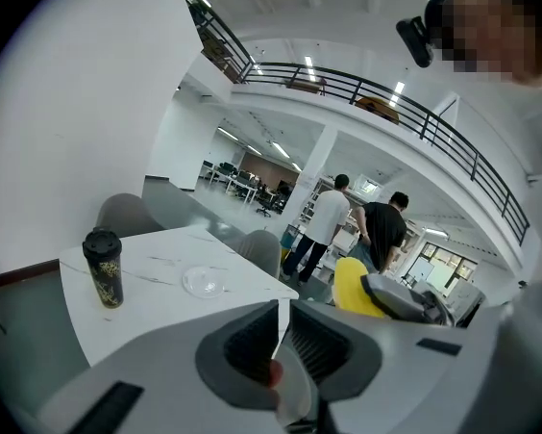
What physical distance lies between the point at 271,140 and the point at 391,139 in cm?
341.7

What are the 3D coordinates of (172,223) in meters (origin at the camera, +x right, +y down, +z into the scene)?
(-1.675, 0.091, 2.238)

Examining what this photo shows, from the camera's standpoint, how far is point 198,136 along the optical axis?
397.8 cm

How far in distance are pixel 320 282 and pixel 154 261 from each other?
8.444 feet

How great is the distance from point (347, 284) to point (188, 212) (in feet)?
11.02

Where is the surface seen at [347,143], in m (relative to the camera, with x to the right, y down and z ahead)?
(1.570, -1.566, 2.667)

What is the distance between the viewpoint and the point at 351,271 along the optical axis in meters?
0.14

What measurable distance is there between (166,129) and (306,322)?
469.2cm

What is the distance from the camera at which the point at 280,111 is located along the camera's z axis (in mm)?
2363

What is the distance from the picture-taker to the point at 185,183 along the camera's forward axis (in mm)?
4433

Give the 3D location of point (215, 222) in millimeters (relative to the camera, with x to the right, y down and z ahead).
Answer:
(-1202, 116, 3075)

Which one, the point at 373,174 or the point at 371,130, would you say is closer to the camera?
the point at 371,130

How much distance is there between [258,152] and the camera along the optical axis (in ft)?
17.26

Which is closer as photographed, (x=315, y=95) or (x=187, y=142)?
(x=315, y=95)

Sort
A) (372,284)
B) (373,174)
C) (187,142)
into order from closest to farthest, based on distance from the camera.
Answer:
(372,284) → (373,174) → (187,142)

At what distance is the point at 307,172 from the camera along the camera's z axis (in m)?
2.23

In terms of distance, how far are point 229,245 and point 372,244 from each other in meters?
1.28

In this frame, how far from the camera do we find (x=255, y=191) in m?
5.01

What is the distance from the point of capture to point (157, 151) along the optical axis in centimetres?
317.7

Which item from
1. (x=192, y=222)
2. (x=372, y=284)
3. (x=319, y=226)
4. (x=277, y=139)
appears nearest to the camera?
(x=372, y=284)

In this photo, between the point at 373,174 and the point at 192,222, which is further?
the point at 373,174

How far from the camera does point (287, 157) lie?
15.323ft

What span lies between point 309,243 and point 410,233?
6.170ft
